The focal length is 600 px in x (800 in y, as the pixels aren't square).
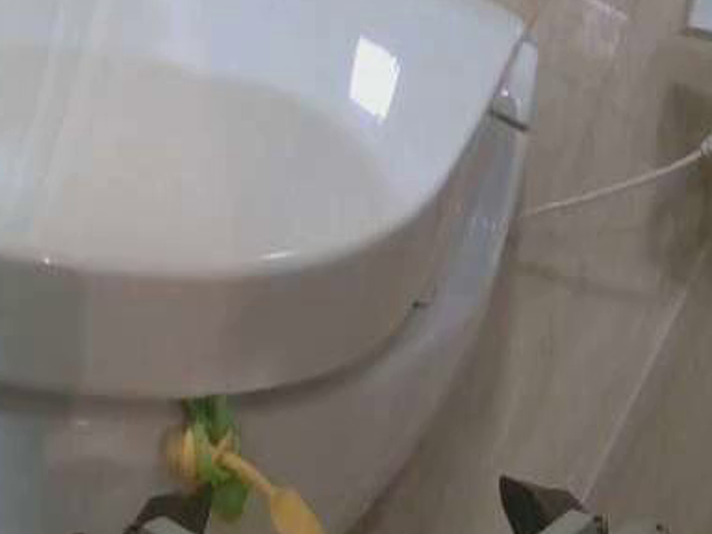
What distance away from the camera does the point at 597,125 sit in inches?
30.95

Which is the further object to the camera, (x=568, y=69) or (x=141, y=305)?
(x=568, y=69)

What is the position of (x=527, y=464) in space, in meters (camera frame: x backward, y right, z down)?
(-0.799, 0.230, 0.198)

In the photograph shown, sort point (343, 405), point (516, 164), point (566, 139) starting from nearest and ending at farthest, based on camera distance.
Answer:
point (343, 405) < point (516, 164) < point (566, 139)

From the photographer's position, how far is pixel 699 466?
0.57m

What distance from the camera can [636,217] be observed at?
772mm

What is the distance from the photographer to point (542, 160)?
80.2 cm

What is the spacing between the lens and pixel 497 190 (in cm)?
65.0

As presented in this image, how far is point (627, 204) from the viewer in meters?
0.78

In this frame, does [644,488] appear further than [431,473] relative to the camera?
No

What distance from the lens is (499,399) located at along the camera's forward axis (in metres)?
0.82

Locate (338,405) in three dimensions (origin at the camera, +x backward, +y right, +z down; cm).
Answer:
(-30.3, -0.9, 5.3)

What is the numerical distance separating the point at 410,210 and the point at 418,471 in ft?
1.98

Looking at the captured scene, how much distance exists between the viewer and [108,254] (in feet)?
0.62

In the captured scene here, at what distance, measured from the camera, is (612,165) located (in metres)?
0.79

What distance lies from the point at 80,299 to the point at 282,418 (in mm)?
108

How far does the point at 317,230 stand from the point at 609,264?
623 millimetres

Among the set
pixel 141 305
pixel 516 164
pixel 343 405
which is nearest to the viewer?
pixel 141 305

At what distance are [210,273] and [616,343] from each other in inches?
26.92

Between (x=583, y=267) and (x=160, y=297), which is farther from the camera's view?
(x=583, y=267)

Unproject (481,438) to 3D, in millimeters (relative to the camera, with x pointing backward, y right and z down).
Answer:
(-832, 174, 179)

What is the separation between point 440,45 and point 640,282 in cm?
46.5

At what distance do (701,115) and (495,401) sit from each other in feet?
1.21
